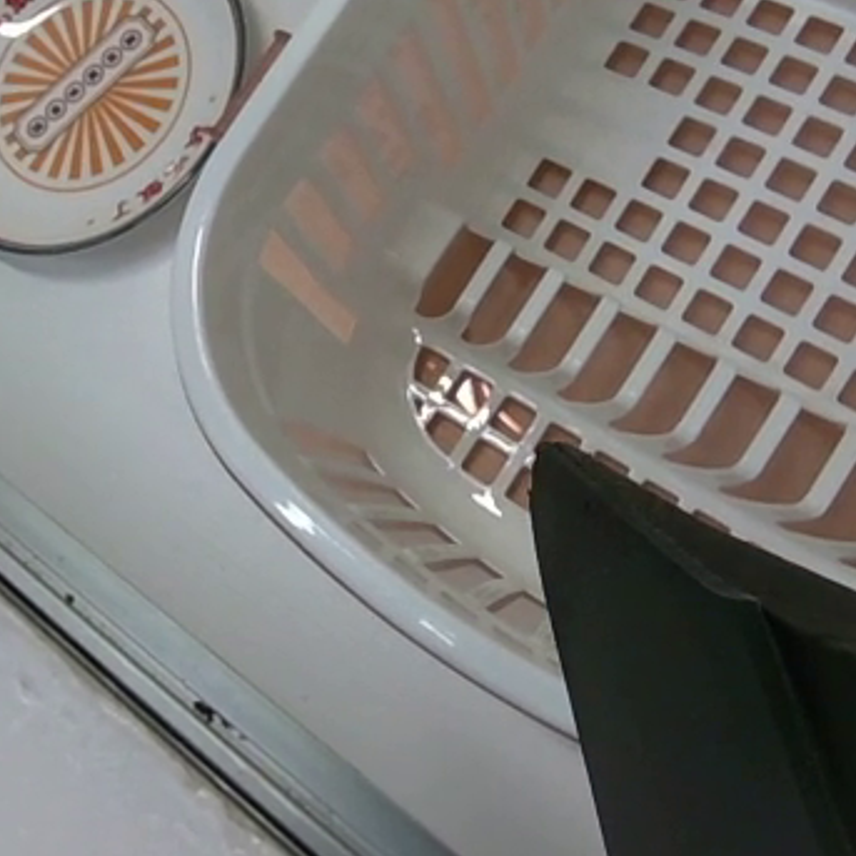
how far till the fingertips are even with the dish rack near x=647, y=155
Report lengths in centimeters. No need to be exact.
around 25 centimeters

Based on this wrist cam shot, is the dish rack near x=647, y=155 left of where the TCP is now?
nope

